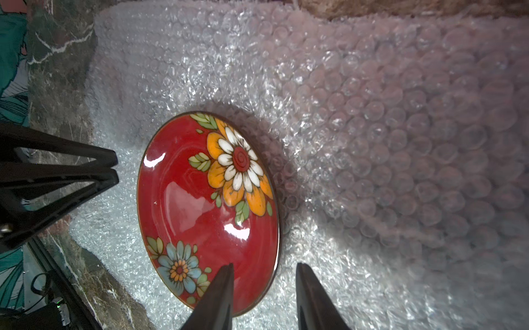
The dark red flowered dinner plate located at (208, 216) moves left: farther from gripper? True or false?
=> True.
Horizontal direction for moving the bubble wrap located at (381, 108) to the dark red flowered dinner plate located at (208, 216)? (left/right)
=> left
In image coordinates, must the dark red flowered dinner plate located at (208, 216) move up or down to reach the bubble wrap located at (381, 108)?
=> up
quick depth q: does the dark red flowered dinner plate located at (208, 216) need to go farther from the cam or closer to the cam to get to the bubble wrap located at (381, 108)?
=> closer
